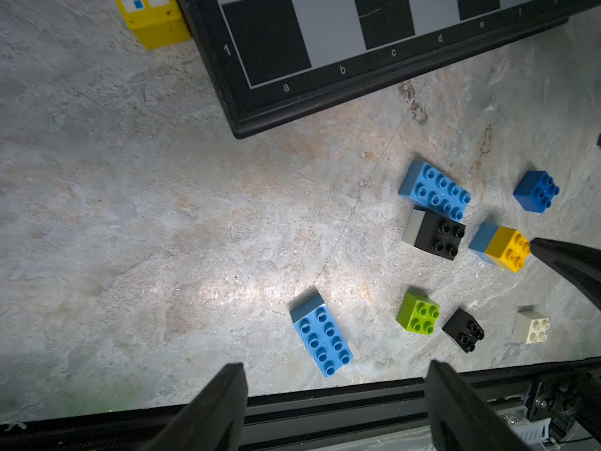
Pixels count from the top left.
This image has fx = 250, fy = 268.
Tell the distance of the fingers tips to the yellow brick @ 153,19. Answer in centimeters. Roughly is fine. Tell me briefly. Around 19 cm to the yellow brick @ 153,19.
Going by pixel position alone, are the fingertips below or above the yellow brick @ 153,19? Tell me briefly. In the frame, the fingertips are below the yellow brick @ 153,19.
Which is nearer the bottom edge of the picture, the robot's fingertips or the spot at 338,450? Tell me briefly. The spot at 338,450 is closer to the bottom edge than the robot's fingertips.
